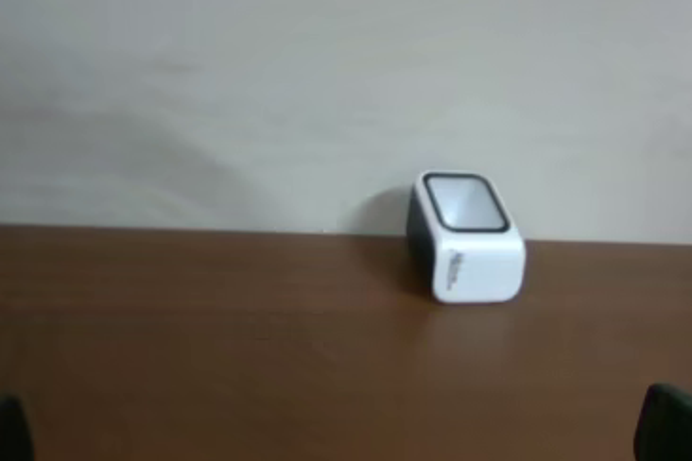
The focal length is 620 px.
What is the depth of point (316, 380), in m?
0.45
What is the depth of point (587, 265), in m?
0.68
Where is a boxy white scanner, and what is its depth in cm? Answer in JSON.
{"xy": [464, 239], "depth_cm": 55.5}
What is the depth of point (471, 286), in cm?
56.5
